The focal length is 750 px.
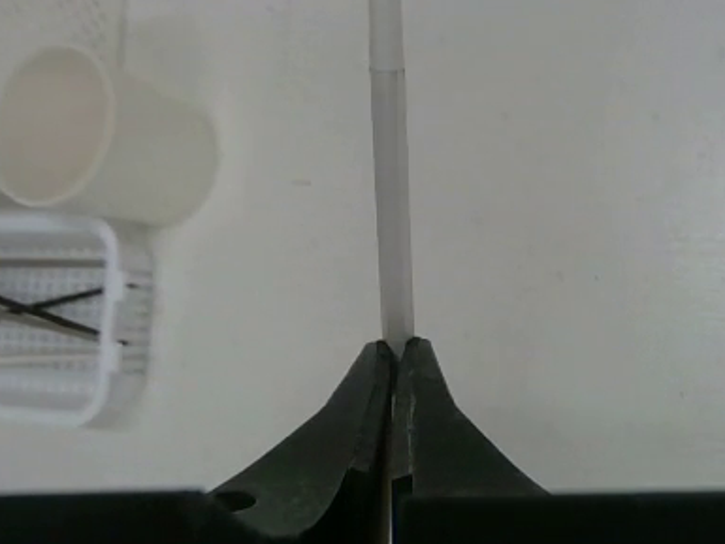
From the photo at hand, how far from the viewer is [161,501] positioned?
35mm

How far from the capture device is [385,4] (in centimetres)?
37.6

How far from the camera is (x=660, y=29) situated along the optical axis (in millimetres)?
316

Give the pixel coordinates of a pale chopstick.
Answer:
(386,85)

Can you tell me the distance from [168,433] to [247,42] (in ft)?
0.701

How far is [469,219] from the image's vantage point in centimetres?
34.4

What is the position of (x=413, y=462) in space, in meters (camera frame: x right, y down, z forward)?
(0.006, 0.022, 0.086)

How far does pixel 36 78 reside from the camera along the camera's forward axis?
14.42 inches

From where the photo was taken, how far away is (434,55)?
1.183ft

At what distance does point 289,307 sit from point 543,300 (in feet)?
0.422

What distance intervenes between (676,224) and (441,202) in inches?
4.21

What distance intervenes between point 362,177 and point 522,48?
99mm

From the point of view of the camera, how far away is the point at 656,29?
1.039 feet

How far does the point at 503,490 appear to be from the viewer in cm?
7.5

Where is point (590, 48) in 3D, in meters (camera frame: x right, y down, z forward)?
(0.104, -0.102, 0.328)

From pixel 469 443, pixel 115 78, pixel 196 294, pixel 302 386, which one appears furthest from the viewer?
pixel 196 294

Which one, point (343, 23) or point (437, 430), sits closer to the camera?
point (437, 430)
